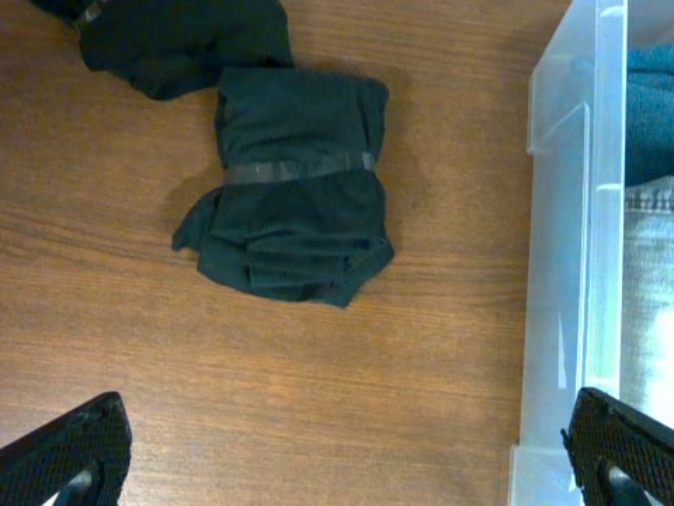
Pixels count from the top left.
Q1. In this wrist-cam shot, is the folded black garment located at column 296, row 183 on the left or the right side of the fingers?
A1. Left

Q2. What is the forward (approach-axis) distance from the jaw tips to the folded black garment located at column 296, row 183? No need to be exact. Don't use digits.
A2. Twenty-one centimetres

